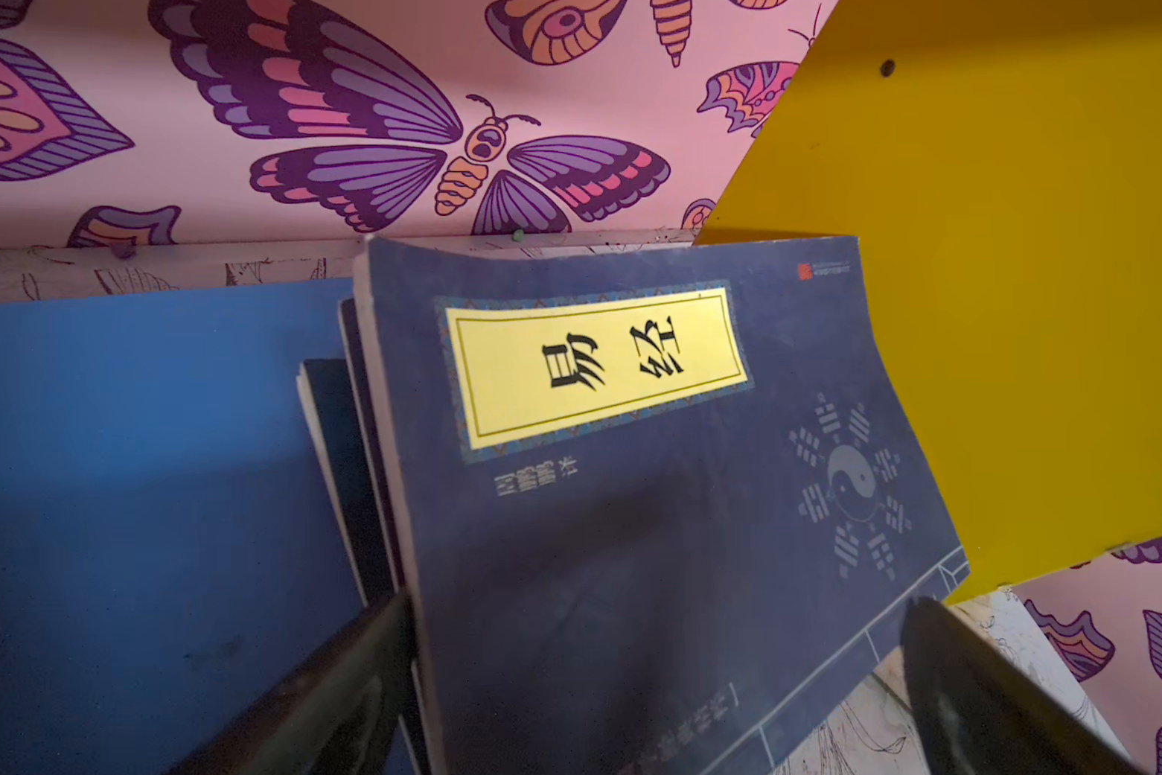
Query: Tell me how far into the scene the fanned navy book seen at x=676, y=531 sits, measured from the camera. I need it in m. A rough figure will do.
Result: 0.13 m
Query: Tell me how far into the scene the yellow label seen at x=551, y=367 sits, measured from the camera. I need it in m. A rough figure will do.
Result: 0.13 m
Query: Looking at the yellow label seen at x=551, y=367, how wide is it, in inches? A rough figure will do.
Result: 1 in
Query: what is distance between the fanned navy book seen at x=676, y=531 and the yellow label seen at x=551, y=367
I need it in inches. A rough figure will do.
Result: 2 in
